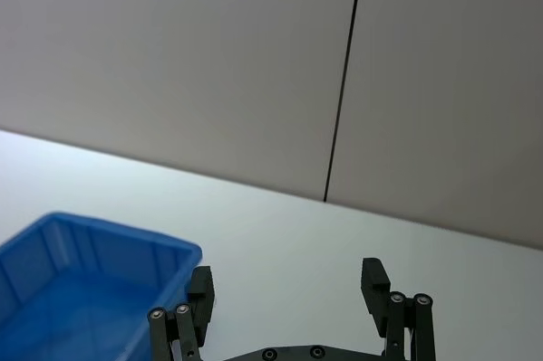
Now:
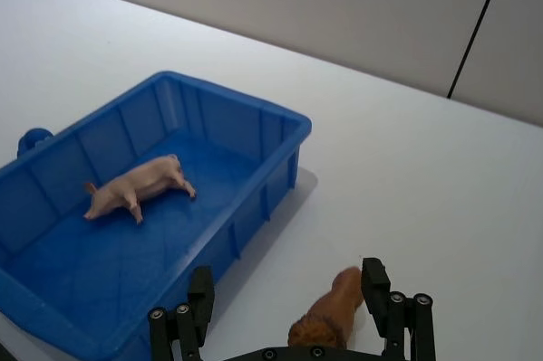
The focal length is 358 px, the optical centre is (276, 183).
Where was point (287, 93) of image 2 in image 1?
[183, 214]
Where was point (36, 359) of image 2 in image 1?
out of view
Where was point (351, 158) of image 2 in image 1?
[246, 272]
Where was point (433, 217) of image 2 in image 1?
[324, 318]
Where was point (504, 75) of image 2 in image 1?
[362, 181]
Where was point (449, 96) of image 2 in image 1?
[325, 199]
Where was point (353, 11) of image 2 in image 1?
[234, 137]
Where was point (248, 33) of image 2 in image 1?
[143, 158]
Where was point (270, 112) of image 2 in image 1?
[162, 244]
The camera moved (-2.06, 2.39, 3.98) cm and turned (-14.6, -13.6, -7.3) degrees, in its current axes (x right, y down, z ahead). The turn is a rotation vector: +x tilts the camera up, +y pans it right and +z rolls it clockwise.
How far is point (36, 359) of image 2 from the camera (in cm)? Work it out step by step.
Match in image 1: out of view, so can't triangulate
Depth ≈ 24.4 cm
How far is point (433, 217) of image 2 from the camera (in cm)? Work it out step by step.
Match in image 1: (324, 318)
Lens distortion: small
Without the rotation = (324, 318) rotated by (14.6, 13.6, 7.3) degrees = (397, 236)
Shift in x = 397 − 433 = -36 px
Pixels from centre = 397 − 276 = 121 px
Depth = (focal length × move right − pixels from centre × move ahead) ÷ shift = (358 × (-2.06) − 121 × 3.98) ÷ (-36) = (-737.48 − 481.58) ÷ (-36) = -1219.06 ÷ (-36) = 33.9 cm
